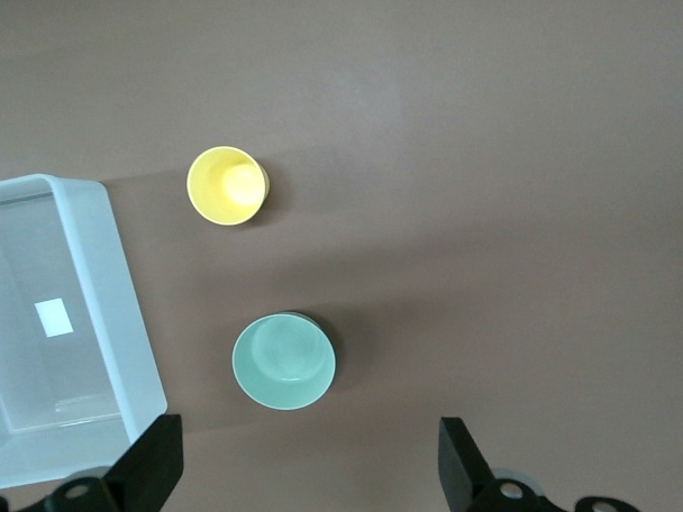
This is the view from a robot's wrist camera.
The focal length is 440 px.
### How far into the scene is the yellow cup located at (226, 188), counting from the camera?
51 centimeters.

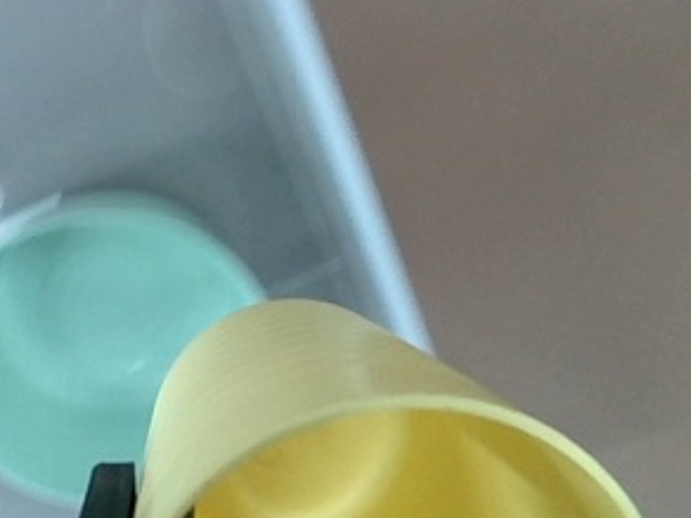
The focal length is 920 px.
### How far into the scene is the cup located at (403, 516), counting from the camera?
21 centimeters.

